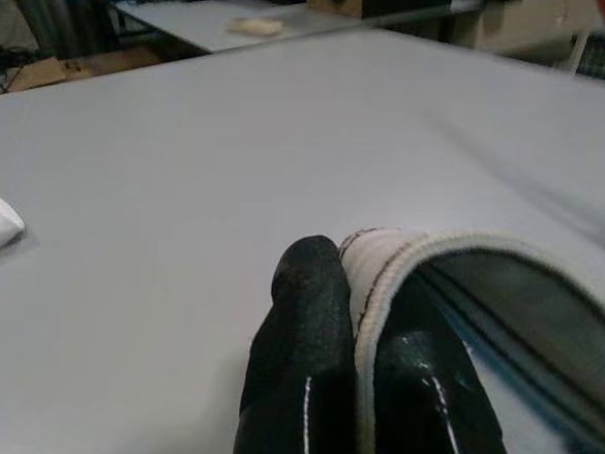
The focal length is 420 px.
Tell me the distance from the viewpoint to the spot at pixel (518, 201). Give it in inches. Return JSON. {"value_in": 12.8}
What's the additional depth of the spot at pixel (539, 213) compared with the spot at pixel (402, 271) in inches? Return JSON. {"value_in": 9.7}
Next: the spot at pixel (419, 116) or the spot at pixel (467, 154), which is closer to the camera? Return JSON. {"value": "spot at pixel (467, 154)"}
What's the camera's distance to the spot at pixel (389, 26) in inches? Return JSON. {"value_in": 36.4}
